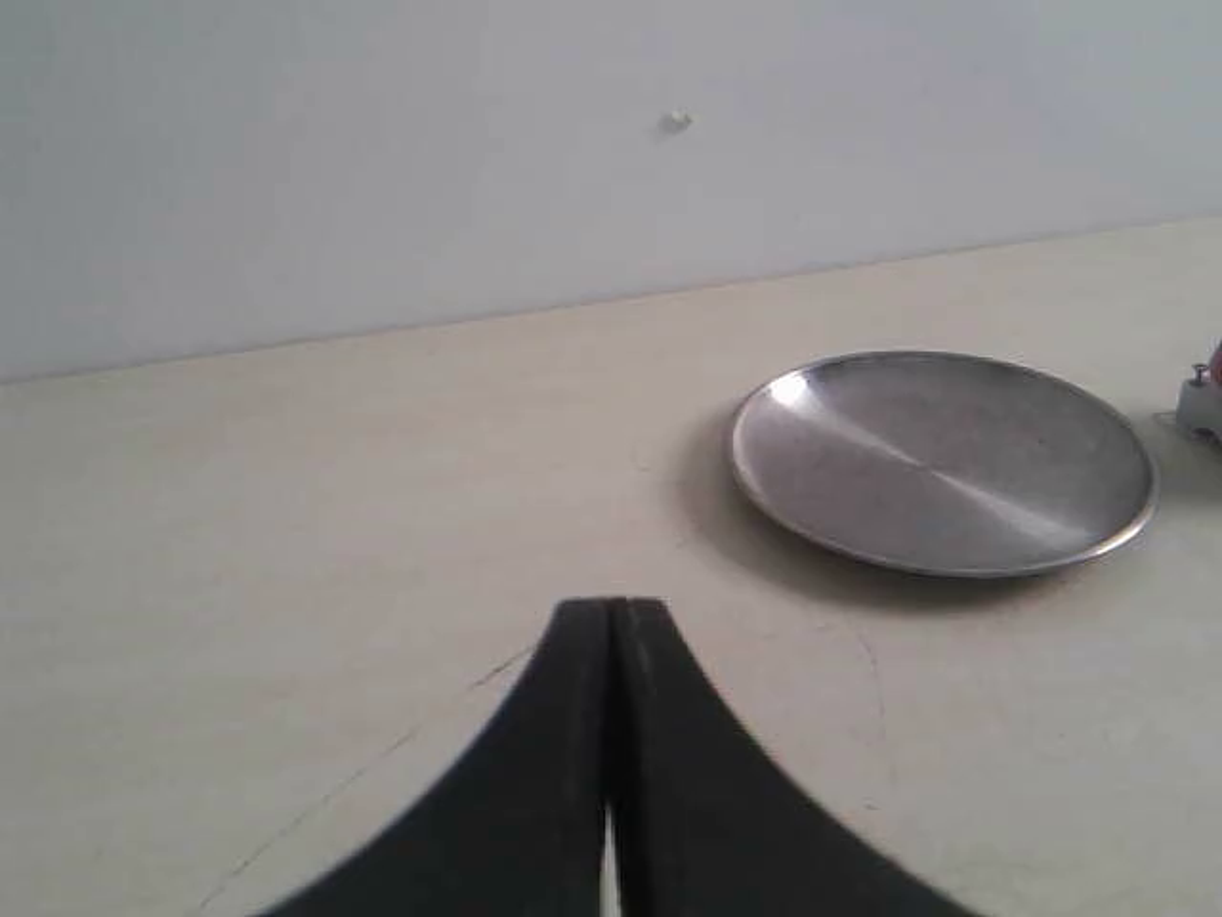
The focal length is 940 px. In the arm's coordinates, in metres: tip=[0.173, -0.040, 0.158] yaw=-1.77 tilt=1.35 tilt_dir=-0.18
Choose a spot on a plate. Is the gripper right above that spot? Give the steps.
Plate: at (946, 461)
Going straight down, the gripper lands: below the image
Offset right in the image ≈ 0.153 m
Offset up in the image ≈ 0.304 m
Image right, in the arm's axes = (cos(yaw), sin(yaw)) = (cos(-1.77), sin(-1.77)) = (-0.198, -0.980)
Image up, in the arm's axes = (-sin(yaw), cos(yaw)) = (0.980, -0.198)
Move = offset right × image right + offset up × image up = 0.153 × (-0.198, -0.980) + 0.304 × (0.980, -0.198) = (0.268, -0.210) m
Target = tip + move = (0.173, -0.040) + (0.268, -0.210) = (0.441, -0.250) m
Length of the move = √(0.268² + (-0.210)²) = 0.340 m
Lined up (within 0.02 m)? 0.340 ≥ 0.02, so no
